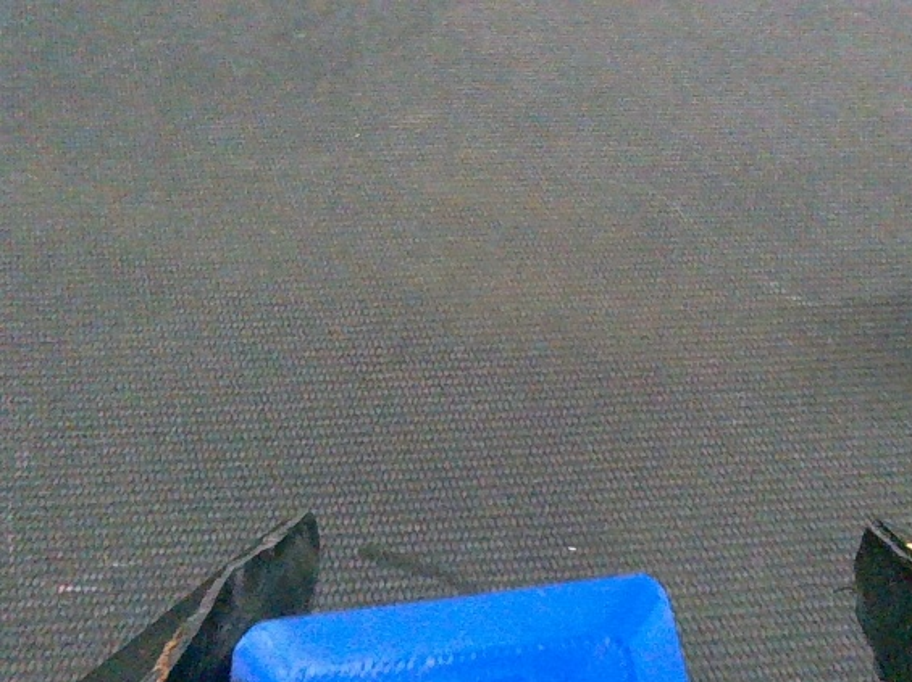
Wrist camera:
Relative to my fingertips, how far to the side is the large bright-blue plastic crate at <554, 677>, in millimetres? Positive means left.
+7

